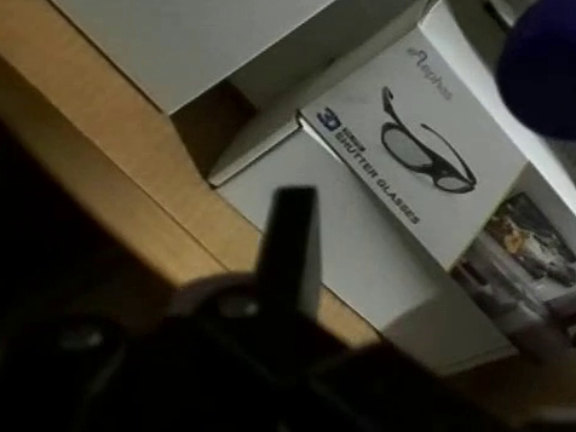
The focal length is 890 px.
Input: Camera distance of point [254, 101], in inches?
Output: Around 18.4 inches.
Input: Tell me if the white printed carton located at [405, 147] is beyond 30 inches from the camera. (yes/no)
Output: No
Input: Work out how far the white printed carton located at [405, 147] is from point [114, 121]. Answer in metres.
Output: Close to 0.141 metres.
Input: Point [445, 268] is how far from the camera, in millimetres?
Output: Close to 411 millimetres.
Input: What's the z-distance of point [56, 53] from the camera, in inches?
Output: Roughly 16.5 inches from the viewpoint.
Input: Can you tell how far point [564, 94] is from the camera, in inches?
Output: 7.1 inches or so.
